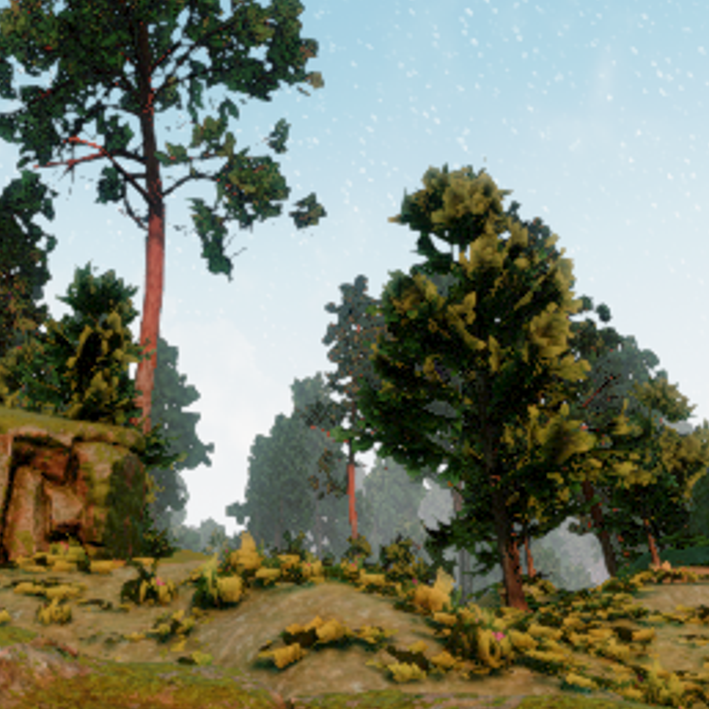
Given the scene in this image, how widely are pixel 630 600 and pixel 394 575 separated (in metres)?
24.2

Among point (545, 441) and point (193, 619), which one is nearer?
point (193, 619)

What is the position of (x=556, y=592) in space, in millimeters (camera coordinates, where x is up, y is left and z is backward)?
(-7548, -6150, -30134)

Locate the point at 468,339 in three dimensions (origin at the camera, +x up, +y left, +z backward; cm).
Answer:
(39, -231, -1997)

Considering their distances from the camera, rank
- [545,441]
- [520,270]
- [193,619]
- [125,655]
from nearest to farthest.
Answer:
[125,655]
[193,619]
[545,441]
[520,270]

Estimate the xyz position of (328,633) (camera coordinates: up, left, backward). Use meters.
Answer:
(-2.56, 0.31, -8.34)

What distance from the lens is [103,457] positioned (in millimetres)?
13636

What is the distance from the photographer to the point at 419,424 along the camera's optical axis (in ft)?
71.0

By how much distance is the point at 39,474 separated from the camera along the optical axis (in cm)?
1322

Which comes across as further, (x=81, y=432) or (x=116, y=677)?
(x=81, y=432)

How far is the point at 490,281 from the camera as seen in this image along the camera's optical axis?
20207 millimetres

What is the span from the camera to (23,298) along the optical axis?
5382 centimetres

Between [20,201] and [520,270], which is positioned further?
[20,201]

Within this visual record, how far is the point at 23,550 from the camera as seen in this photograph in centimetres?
1256

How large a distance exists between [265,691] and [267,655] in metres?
4.72

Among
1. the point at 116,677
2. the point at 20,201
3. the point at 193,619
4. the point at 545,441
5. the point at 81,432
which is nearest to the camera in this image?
the point at 116,677

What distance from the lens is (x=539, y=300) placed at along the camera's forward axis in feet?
67.8

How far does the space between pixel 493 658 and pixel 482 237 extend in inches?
581

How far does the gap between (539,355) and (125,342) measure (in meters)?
8.68

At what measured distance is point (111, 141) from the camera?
56.9 meters

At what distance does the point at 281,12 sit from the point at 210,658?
168ft

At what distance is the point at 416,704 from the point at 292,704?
513mm

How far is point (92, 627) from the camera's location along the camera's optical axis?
9.52 meters
